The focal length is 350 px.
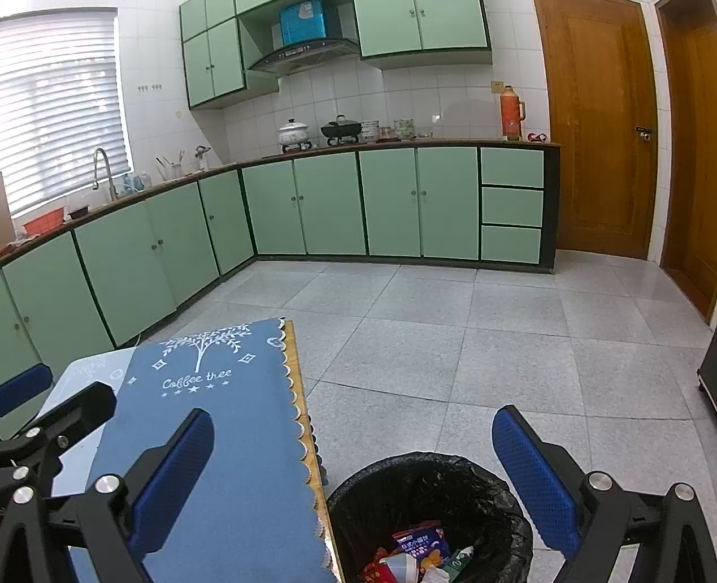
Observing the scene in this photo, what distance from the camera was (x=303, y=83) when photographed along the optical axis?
2471mm

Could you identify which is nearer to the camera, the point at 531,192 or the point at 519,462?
the point at 519,462

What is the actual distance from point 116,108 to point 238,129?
1.245 meters

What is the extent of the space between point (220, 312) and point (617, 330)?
7.090 ft

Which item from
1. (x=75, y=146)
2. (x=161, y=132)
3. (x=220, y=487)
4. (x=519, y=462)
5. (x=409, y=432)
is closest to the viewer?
(x=519, y=462)

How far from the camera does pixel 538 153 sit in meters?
1.646

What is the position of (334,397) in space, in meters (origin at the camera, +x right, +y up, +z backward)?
(-0.085, -0.380, -1.204)

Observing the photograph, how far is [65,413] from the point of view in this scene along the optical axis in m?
0.100

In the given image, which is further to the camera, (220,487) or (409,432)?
(409,432)

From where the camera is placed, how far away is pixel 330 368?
1368 mm

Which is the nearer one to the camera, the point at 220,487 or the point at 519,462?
the point at 519,462

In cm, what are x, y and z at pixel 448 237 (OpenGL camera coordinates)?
(55.1, 33.6, -207.1)

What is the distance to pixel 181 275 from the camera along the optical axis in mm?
1967

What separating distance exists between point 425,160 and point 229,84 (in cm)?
163.4

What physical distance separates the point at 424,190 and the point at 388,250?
18.59 inches

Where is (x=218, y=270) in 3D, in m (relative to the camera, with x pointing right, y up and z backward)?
(-0.980, 0.154, -2.297)

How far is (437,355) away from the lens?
4.473 ft

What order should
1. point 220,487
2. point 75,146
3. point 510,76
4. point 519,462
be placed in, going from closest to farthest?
point 519,462 → point 220,487 → point 75,146 → point 510,76

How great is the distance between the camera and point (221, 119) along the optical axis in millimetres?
2806

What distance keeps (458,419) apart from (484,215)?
4.300 feet

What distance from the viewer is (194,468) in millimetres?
94

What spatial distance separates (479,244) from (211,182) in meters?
1.804

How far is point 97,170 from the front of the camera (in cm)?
171.1
